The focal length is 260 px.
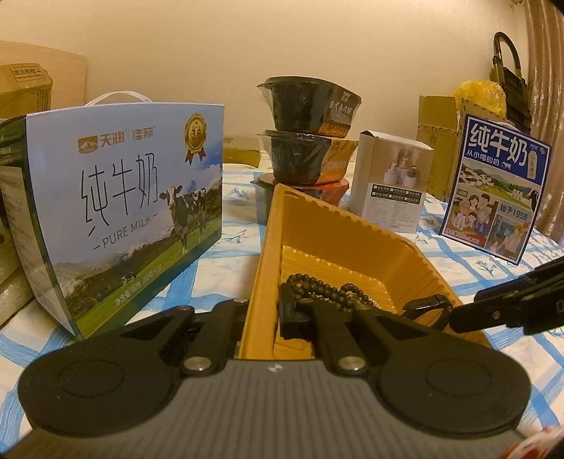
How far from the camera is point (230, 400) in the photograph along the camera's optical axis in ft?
0.15

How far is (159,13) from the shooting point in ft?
2.82

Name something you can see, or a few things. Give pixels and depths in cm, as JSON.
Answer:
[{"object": "blue milk carton case", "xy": [123, 219], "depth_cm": 20.1}, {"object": "blue milk box", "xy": [497, 187], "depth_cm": 39.8}]

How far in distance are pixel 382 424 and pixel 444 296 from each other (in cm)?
20.6

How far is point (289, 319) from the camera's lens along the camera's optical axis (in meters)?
0.10

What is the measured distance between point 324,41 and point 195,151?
1112 mm

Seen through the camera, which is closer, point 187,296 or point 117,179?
point 117,179

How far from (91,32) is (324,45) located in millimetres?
1195

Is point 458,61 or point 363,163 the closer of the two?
point 363,163

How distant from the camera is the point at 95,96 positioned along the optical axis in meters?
0.98

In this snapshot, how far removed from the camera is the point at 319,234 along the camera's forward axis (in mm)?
316

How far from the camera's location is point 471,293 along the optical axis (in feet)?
0.98

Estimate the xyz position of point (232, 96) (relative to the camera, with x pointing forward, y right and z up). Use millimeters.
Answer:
(1093, -189, 576)

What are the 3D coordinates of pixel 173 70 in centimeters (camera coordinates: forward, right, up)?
(100.3, -46.0, 70.5)

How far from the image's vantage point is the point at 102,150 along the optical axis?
16.3 cm

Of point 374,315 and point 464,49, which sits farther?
point 464,49

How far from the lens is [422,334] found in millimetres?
66

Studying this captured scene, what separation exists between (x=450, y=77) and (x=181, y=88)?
147.4 cm
